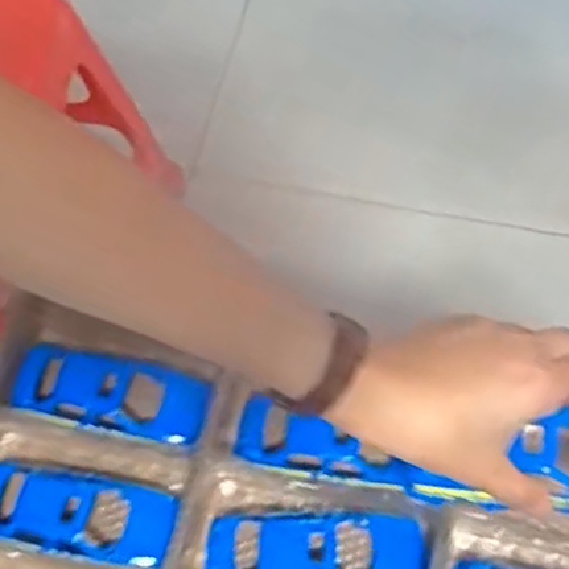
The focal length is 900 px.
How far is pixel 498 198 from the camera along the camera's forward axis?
4.282 feet

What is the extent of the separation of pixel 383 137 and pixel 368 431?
3.388 ft

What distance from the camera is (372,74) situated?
1.417 m

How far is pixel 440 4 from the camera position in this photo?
1438 mm

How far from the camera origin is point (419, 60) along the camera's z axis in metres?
1.412

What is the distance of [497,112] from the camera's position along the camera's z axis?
1.364 meters

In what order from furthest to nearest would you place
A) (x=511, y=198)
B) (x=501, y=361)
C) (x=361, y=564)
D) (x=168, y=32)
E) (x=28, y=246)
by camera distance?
(x=168, y=32)
(x=511, y=198)
(x=361, y=564)
(x=501, y=361)
(x=28, y=246)

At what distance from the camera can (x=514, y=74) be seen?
138.3 cm

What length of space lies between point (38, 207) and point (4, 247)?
20 mm

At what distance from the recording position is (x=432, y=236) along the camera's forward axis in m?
1.296

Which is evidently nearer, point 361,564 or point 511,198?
point 361,564

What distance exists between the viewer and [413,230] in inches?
51.32

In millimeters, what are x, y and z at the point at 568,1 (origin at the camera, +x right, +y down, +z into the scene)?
(442, -439, 1410)

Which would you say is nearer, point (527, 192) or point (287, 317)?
point (287, 317)

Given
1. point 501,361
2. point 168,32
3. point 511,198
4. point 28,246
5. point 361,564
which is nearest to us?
point 28,246

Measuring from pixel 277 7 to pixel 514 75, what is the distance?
0.392 meters

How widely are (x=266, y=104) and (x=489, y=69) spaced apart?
1.141ft

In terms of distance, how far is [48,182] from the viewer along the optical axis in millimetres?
344

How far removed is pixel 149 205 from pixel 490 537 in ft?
1.064

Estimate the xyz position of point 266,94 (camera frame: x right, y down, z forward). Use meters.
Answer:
(-0.028, -0.294, 1.408)

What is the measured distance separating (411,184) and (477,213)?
10.8cm

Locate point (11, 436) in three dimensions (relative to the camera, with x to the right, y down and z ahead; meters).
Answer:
(-0.180, 0.101, 0.592)
